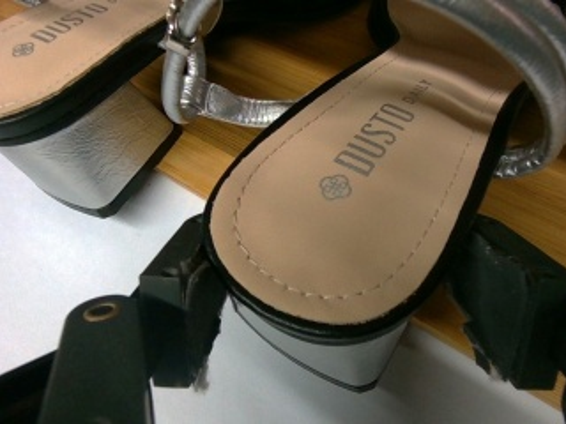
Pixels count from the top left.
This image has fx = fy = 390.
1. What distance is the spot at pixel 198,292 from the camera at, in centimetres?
8 cm
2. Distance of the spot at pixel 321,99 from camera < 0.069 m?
no
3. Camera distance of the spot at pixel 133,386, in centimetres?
5 cm
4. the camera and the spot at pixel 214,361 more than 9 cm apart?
yes
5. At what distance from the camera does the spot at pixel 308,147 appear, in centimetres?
9 cm
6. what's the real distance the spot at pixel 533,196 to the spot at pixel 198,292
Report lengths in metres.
0.12 m
